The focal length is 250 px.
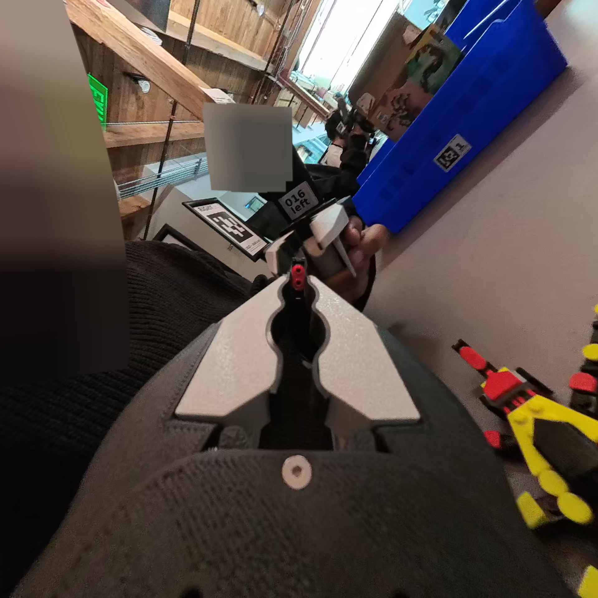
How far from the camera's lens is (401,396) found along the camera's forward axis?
0.226ft

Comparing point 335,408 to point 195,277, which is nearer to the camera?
point 335,408

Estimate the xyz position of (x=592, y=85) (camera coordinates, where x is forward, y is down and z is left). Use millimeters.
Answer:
(239, -203, -279)

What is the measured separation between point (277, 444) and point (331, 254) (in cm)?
18.7

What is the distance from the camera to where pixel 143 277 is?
29.6cm

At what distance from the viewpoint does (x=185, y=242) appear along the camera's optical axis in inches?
34.05

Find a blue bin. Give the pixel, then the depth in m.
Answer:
[453, 130], 0.345 m

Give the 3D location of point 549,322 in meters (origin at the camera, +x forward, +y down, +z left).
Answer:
(0.145, 0.014, -0.145)

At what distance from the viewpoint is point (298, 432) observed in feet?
0.788

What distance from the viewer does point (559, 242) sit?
171 mm

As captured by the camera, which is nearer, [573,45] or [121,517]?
[121,517]

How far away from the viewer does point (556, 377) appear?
0.127 m

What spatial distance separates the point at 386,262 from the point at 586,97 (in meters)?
0.252

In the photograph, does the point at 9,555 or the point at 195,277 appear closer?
the point at 9,555

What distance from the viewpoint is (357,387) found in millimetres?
71

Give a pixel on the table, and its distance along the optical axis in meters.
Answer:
(430, 287), 0.268 meters

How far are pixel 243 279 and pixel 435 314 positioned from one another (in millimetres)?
313

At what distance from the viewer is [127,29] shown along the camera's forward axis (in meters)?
1.600

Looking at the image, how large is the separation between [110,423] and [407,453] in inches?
8.24
